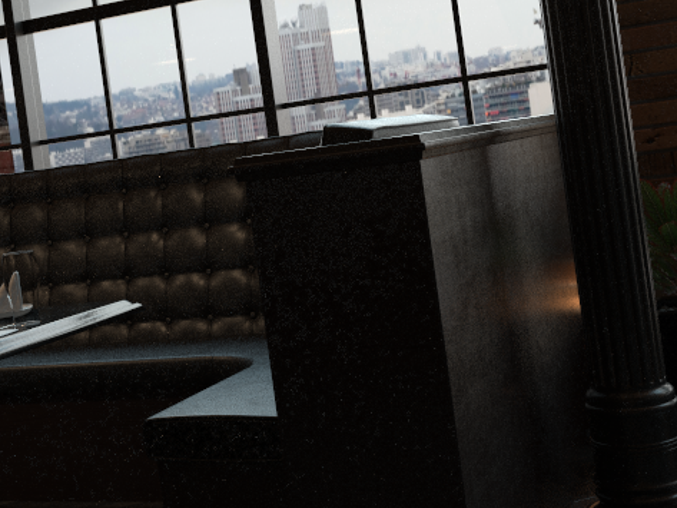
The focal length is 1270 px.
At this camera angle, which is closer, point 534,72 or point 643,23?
point 643,23

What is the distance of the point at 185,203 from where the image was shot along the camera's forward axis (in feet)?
15.9

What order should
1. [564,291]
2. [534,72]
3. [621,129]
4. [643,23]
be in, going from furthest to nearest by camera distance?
[534,72], [643,23], [564,291], [621,129]

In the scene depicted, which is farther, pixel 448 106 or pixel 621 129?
pixel 448 106

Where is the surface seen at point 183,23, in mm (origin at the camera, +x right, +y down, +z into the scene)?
(-664, -995, 5404)

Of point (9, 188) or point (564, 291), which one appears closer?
point (564, 291)

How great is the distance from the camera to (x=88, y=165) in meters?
5.04

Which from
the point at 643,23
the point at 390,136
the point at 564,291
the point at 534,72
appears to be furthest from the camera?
the point at 534,72

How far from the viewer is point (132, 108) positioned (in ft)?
18.2

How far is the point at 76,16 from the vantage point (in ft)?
18.3

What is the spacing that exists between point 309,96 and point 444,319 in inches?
98.4

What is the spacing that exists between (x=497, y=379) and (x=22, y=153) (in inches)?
123

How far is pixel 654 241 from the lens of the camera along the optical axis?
4271 millimetres

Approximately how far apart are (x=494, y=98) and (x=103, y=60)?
1.76 meters

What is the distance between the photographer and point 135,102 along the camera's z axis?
5.54 meters

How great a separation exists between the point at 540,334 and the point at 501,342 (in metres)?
0.45

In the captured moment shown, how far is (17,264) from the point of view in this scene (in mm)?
3549

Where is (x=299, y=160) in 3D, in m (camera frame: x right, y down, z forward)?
(-0.09, -0.21, 2.92)

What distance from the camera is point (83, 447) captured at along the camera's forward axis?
452 centimetres

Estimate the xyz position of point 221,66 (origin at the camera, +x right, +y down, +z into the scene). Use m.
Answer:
(-0.50, -0.80, 5.37)

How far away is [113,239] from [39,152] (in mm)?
996

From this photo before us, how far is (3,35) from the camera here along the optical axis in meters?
5.71

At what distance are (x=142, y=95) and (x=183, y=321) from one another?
122cm
